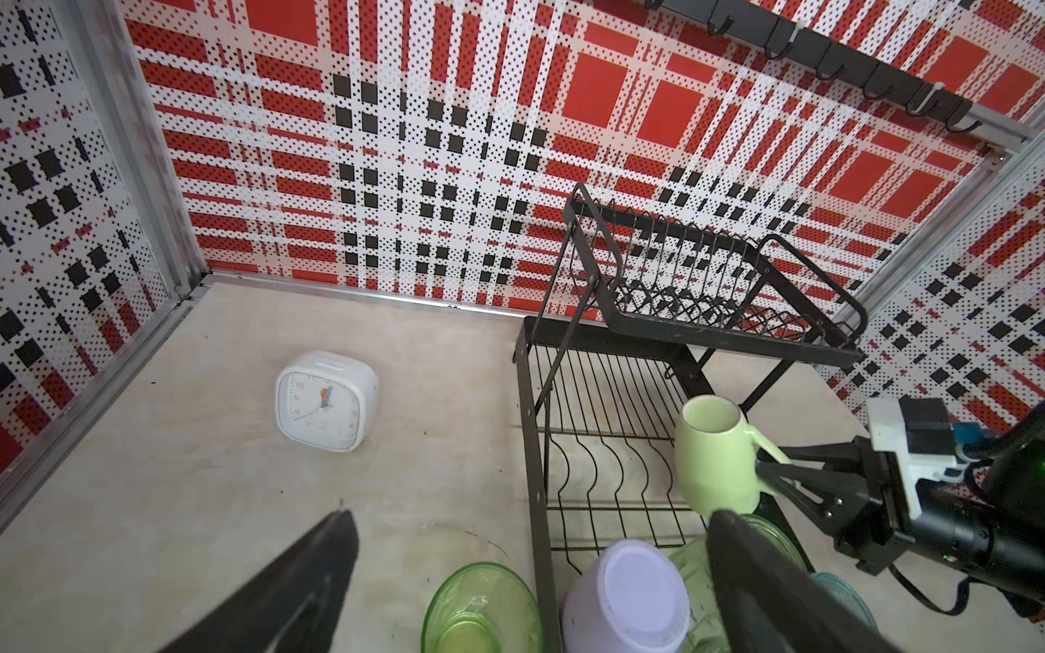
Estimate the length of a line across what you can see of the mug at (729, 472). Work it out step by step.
True span ≈ 11.0 cm
Edges: (679, 421), (758, 502)
Apparent span = sqrt((758 - 679)^2 + (502 - 421)^2) = 113 px
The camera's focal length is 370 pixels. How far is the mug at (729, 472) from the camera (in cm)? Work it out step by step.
Depth = focal length * true span / apparent span = 370 * 11.0 / 113 = 36.0 cm
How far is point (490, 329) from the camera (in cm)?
60.9
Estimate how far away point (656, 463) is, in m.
0.478
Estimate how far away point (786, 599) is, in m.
0.067
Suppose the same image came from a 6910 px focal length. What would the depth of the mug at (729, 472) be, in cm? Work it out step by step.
Depth = focal length * true span / apparent span = 6910 * 11.0 / 113 = 672.7 cm
